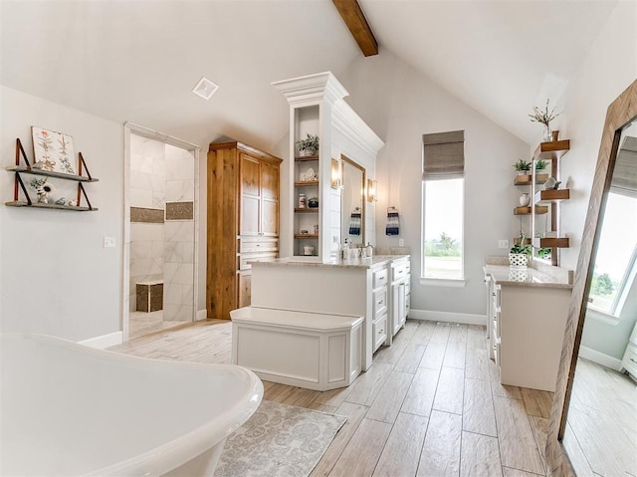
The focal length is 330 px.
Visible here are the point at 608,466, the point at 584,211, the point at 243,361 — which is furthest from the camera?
the point at 243,361

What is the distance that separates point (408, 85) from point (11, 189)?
15.7 ft

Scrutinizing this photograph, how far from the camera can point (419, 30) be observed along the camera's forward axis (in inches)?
139

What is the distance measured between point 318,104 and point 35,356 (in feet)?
9.03

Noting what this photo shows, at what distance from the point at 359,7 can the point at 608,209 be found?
3873 millimetres

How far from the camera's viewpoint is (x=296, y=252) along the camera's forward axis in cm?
334

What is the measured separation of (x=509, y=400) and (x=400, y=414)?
847 mm

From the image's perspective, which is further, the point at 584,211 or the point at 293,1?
the point at 293,1

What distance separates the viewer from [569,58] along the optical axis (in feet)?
7.84

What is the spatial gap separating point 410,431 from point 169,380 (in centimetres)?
143

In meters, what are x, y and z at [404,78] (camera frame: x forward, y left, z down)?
(4.94, -1.27, -2.37)

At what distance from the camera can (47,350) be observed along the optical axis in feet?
5.46

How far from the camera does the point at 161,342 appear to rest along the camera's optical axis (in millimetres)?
3732

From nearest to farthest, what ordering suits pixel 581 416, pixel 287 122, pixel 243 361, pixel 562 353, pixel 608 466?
pixel 608 466 < pixel 581 416 < pixel 562 353 < pixel 243 361 < pixel 287 122

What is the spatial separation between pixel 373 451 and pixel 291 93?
2.95 m

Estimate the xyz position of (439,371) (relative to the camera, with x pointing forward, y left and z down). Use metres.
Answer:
(2.90, -1.05, 1.16)

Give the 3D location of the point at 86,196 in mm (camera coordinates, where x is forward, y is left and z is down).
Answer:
(3305, 2297, -413)

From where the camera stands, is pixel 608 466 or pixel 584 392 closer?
pixel 608 466

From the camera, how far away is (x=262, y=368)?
2.74 metres

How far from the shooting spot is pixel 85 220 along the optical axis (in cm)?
336

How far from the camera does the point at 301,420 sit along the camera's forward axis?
2.09 meters

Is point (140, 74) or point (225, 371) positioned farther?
point (140, 74)

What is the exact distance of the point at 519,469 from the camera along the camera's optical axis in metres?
1.65
